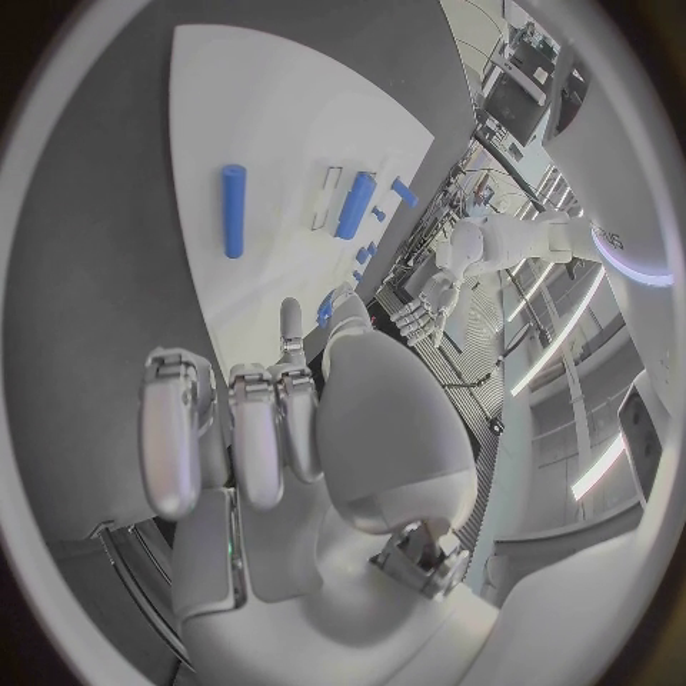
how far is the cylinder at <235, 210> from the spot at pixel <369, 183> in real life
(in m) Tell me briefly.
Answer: Approximately 0.130 m.
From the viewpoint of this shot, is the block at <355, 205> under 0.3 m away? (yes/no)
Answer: yes
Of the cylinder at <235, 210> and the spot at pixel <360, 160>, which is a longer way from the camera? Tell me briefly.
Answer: The spot at pixel <360, 160> is more distant.
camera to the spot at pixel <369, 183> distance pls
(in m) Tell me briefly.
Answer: About 0.163 m.
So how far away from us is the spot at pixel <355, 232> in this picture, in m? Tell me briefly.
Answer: Depth: 0.210 m.
